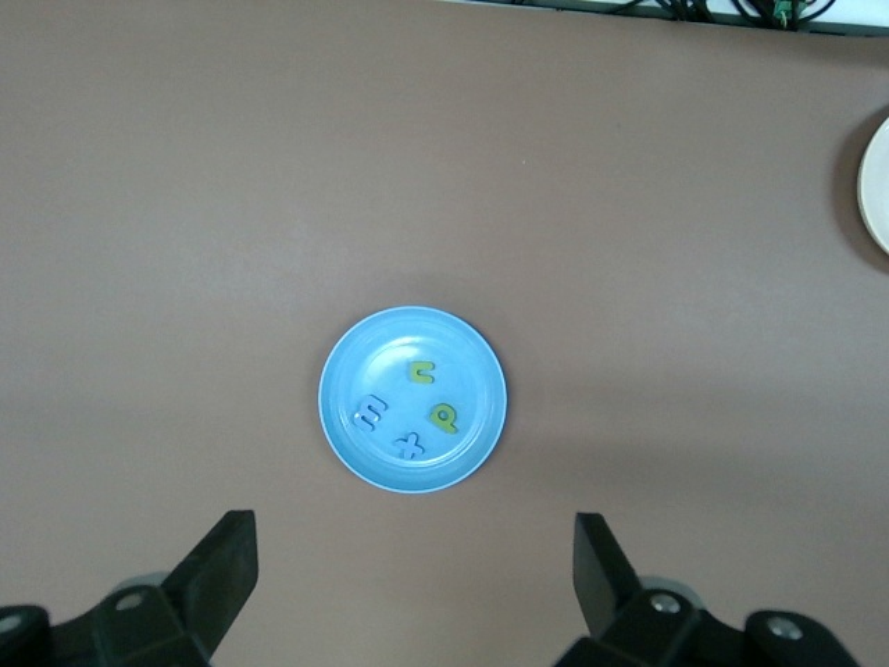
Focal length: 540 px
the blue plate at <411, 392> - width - 19.9cm.
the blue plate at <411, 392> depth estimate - 58.8cm.
